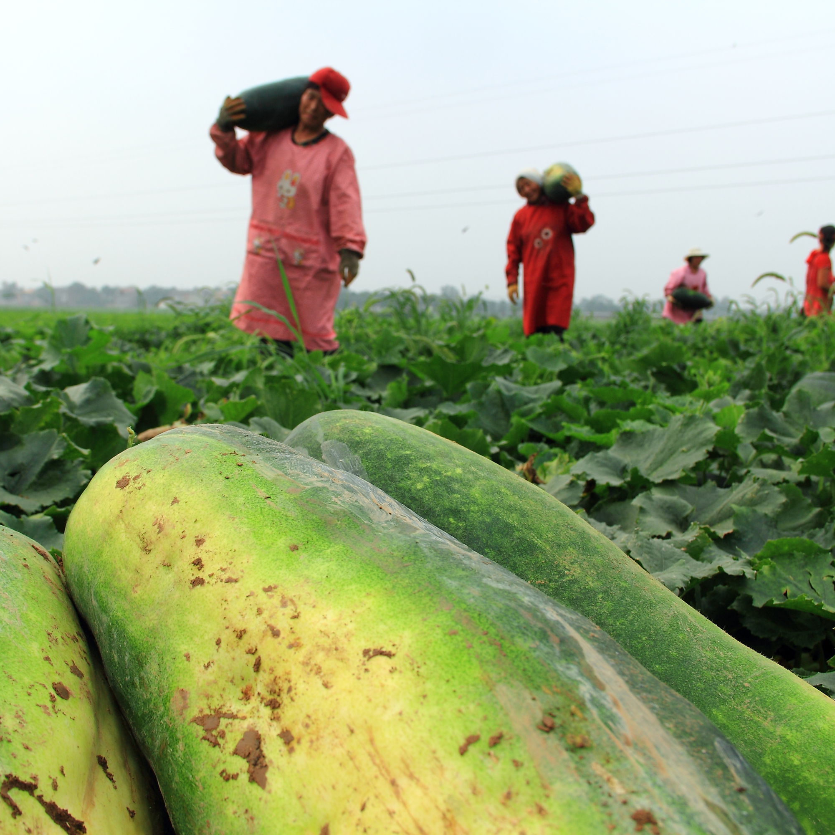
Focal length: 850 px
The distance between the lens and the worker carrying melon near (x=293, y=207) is 15 feet.
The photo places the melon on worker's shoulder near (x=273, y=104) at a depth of 15 feet.
